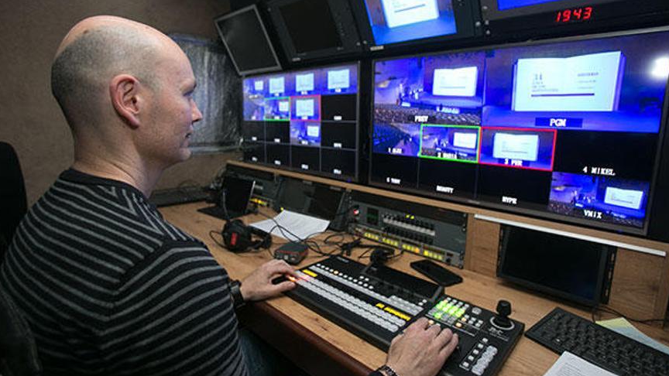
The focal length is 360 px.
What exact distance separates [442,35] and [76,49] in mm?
1255

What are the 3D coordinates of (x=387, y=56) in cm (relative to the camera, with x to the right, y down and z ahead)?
(25, -62, 169)

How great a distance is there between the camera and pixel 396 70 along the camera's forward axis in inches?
64.7

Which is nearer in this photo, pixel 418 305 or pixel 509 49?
pixel 418 305

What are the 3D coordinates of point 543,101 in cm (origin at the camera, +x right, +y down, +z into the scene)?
(72, -30, 123)

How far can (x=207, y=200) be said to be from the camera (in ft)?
8.02

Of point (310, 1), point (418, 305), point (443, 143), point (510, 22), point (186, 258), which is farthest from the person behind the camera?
point (310, 1)

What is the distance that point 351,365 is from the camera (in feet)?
2.86

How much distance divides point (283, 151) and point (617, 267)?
1.76m

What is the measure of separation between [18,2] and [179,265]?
2200 millimetres

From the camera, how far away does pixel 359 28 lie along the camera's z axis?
1.73 metres

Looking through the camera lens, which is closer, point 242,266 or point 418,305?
point 418,305

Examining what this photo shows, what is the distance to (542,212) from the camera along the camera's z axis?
4.23ft

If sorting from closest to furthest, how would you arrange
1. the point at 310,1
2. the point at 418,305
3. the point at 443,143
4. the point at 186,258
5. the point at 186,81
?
the point at 186,258
the point at 186,81
the point at 418,305
the point at 443,143
the point at 310,1

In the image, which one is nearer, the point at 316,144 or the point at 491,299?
the point at 491,299

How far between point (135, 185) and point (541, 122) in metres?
1.27

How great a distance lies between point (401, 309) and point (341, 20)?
4.64ft

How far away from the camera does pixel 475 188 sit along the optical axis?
144 centimetres

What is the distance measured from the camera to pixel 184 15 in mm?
2431

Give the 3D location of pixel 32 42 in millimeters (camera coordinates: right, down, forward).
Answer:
(-1650, -795, 1956)

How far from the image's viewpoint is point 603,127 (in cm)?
113

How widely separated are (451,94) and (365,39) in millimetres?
546

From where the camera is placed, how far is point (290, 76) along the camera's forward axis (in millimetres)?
2191
